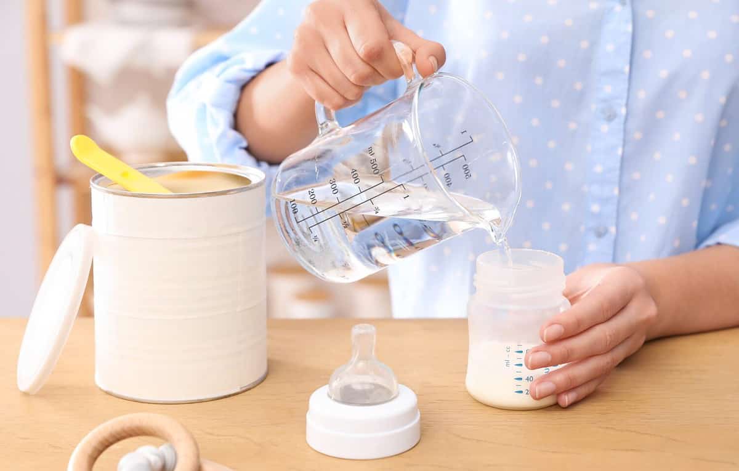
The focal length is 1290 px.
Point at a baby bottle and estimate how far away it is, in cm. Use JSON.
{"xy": [510, 324], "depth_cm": 87.5}
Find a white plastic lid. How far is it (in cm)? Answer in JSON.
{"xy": [55, 308], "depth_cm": 89.4}
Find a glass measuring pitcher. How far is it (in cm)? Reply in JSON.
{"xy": [398, 179], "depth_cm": 83.4}
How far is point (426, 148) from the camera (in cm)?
83.9
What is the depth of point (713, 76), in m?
1.134
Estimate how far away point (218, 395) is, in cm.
88.5
